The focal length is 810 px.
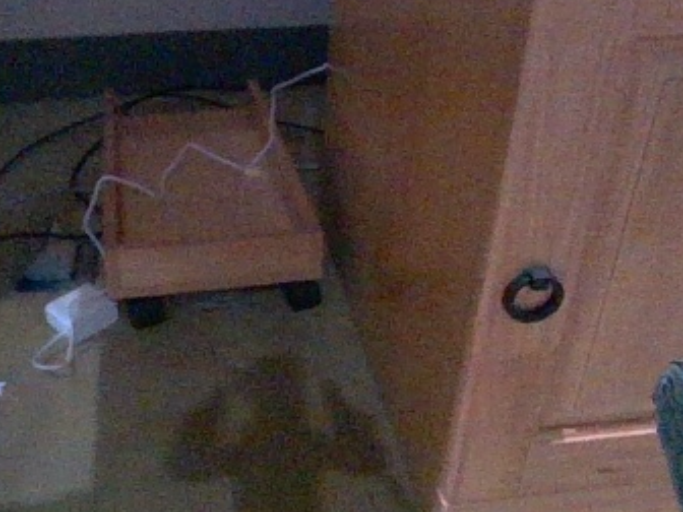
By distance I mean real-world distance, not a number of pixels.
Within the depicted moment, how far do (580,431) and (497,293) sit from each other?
16.5cm

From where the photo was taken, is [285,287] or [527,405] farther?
[285,287]

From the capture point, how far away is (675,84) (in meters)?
0.492

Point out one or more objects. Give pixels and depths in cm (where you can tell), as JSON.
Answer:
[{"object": "dark ring handle", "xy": [535, 293]}, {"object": "small wooden trolley", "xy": [208, 222]}, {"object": "white plug", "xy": [84, 313], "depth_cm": 93.6}]

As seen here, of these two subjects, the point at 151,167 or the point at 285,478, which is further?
the point at 151,167

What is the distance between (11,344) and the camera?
36.12 inches

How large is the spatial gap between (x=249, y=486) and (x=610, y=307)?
377mm

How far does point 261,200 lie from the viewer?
1.069 meters

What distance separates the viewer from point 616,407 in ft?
2.119

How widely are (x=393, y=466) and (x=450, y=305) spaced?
249 mm

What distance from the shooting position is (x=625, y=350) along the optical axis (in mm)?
612

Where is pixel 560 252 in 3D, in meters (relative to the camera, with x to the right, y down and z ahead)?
(0.141, -0.003, 0.547)

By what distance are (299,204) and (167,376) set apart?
0.865 ft

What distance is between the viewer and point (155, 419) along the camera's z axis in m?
0.832

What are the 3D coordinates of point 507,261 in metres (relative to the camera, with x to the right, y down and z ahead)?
(0.106, 0.003, 0.543)

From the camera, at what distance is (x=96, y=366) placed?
0.888m

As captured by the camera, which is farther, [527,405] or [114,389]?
[114,389]

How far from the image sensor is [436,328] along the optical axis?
652 millimetres
